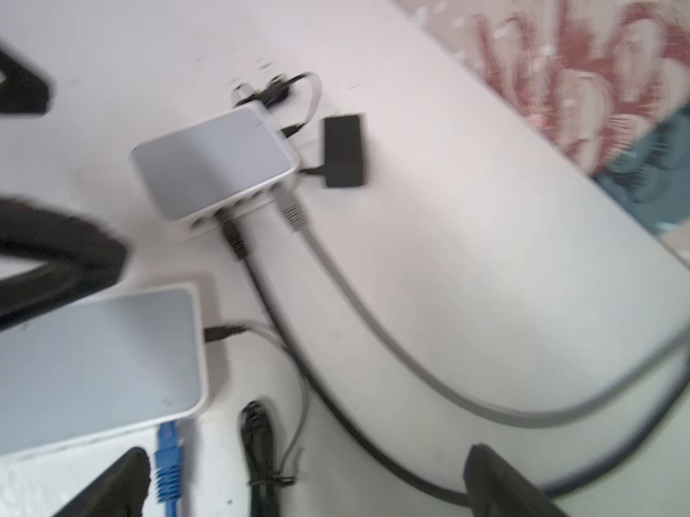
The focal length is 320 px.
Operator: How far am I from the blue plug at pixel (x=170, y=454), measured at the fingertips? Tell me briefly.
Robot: About 4.0 in from the blue plug at pixel (x=170, y=454).
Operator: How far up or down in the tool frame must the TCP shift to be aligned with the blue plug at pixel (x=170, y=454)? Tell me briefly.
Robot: Move 2.3 in down.
